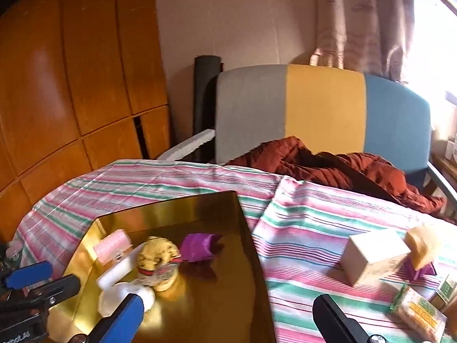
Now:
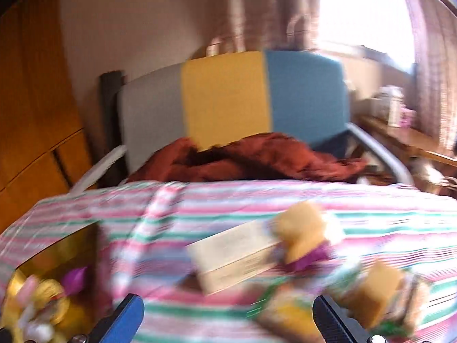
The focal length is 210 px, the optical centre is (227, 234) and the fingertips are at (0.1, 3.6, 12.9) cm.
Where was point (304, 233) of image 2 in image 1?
[429, 248]
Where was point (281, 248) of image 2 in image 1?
[408, 257]
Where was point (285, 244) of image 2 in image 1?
[412, 254]
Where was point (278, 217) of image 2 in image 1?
[408, 231]
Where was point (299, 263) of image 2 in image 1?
[417, 272]
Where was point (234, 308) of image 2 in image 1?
[375, 302]
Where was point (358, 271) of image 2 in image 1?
[453, 288]
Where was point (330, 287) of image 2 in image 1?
[436, 297]
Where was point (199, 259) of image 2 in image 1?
[354, 252]
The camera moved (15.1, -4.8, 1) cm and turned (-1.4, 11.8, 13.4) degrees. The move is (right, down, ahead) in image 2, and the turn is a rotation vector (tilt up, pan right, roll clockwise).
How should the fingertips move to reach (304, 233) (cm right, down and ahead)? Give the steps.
In image 1: (429, 248)
Lens distortion: too large to triangulate
Estimated depth ≈ 24.1 cm
Right of the camera ≈ 9.3 cm
Down from the camera ≈ -0.2 cm
From the fingertips = (right, down, depth) − fingertips = (9.3, -0.2, 24.1) − (0.1, 3.6, 12.9) = (9.2, -3.8, 11.2) cm
Between the fingers? no
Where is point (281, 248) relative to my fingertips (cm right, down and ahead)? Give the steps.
In image 1: (408, 257)
Lens distortion: too large to triangulate
Estimated depth ≈ 25.7 cm
Right of the camera ≈ 6.8 cm
Down from the camera ≈ 1.8 cm
From the fingertips = (right, down, depth) − fingertips = (6.8, 1.8, 25.7) − (0.1, 3.6, 12.9) = (6.7, -1.8, 12.8) cm
Between the fingers? no
